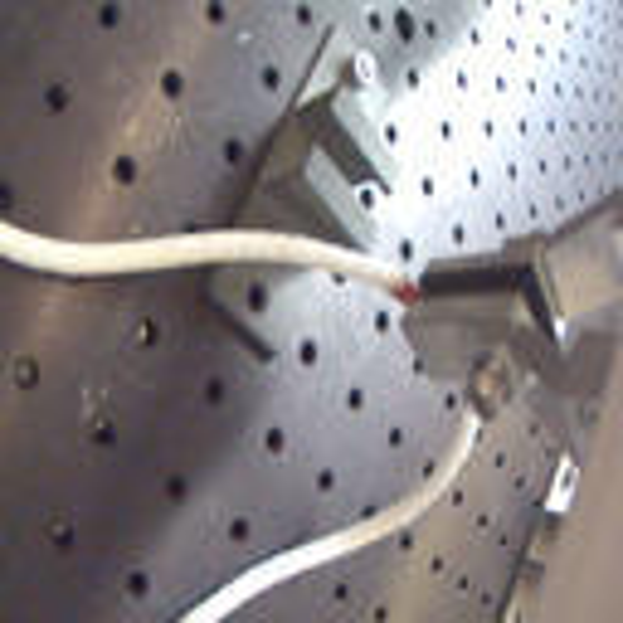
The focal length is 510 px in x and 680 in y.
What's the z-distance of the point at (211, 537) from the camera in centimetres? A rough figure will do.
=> roughly 15 centimeters
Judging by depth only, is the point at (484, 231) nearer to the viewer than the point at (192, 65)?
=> no
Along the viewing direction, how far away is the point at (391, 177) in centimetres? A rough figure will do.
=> roughly 16 centimeters
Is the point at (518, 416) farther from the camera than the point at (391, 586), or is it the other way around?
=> the point at (518, 416)
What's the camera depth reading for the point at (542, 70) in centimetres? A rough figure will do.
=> roughly 27 centimeters
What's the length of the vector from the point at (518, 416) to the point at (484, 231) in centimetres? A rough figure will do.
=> roughly 8 centimeters
